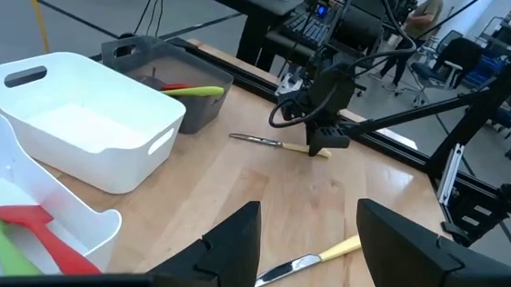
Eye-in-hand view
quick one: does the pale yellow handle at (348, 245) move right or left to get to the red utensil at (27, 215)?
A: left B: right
A

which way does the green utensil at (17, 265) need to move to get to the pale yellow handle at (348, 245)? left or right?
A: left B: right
B

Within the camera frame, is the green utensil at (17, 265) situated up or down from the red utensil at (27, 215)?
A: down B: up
A

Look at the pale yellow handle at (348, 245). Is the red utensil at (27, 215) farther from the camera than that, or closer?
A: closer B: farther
A

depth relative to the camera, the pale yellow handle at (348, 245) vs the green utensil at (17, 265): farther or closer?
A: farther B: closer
A

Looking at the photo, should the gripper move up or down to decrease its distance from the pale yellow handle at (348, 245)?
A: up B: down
B

